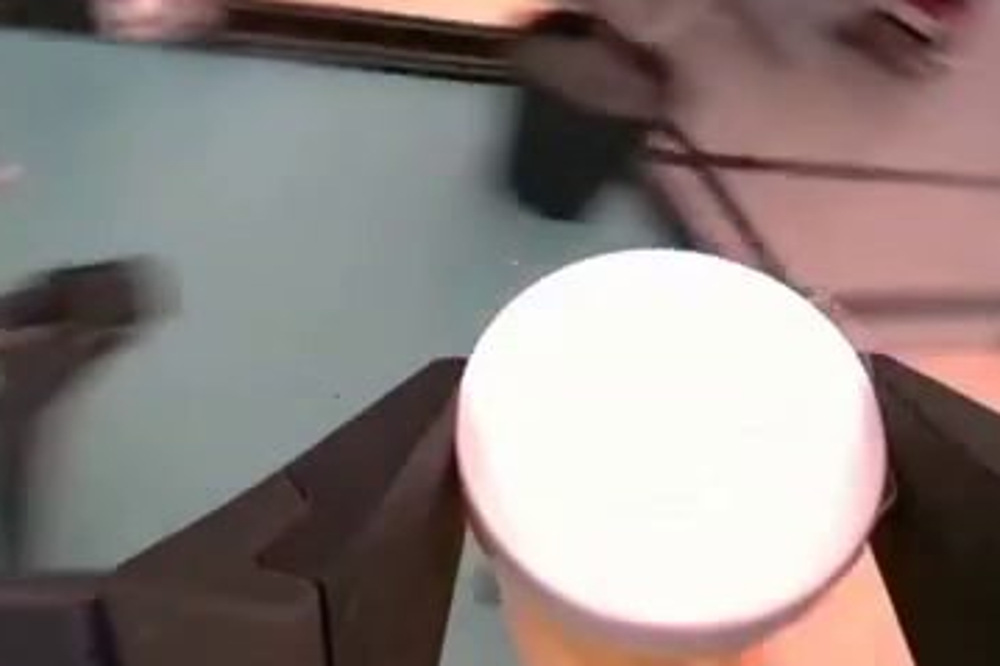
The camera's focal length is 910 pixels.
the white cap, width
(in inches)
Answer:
1.7 inches
